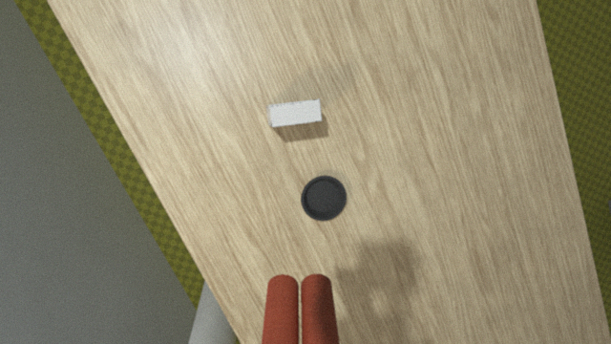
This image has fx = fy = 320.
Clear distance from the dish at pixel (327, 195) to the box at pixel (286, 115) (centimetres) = 6.8 centimeters
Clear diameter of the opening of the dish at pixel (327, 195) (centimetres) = 5.0 centimeters
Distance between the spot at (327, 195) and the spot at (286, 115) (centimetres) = 13.3 centimeters
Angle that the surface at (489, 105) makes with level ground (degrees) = 0°
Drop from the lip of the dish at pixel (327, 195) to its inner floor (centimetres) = 0.9 centimeters
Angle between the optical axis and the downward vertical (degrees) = 14°
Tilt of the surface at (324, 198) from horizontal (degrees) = 0°
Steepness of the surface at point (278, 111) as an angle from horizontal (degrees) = 0°
